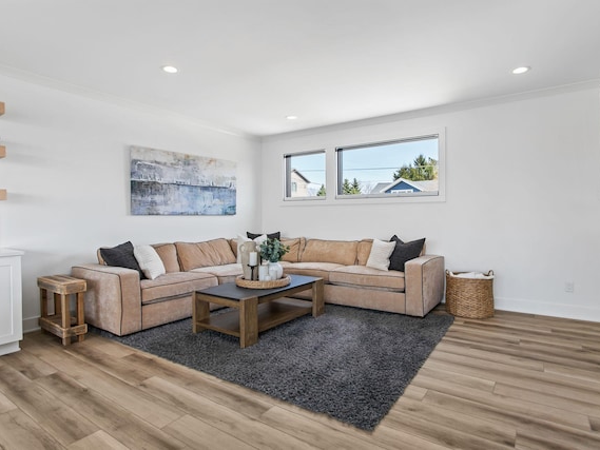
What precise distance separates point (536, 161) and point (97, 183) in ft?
16.0

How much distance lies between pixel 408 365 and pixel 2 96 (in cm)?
422

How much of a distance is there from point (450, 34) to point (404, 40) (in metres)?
0.34

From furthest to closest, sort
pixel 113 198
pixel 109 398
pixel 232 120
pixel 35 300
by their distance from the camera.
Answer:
pixel 232 120 > pixel 113 198 > pixel 35 300 > pixel 109 398

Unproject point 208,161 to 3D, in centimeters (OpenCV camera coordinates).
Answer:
(-135, -93, 520)

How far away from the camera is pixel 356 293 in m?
4.12

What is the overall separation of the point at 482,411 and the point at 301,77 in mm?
3080

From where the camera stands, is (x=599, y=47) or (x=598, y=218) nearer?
(x=599, y=47)

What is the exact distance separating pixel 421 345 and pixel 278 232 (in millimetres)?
3319

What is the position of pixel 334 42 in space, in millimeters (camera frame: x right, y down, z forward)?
(275, -1440, 2777)

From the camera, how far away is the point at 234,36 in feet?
8.80

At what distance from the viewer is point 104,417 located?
189cm

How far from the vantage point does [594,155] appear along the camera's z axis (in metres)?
3.58

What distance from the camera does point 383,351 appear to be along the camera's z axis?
2782 mm

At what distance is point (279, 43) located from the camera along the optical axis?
279cm

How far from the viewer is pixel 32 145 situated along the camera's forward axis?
3.43 m

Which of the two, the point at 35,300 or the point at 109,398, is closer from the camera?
the point at 109,398

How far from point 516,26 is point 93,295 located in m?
4.15

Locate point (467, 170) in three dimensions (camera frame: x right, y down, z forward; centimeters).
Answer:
(205, -67, 429)

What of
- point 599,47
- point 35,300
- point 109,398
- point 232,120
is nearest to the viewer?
point 109,398

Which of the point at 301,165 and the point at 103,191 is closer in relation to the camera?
the point at 103,191

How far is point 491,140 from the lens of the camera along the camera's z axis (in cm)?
412

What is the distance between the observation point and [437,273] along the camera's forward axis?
414 cm
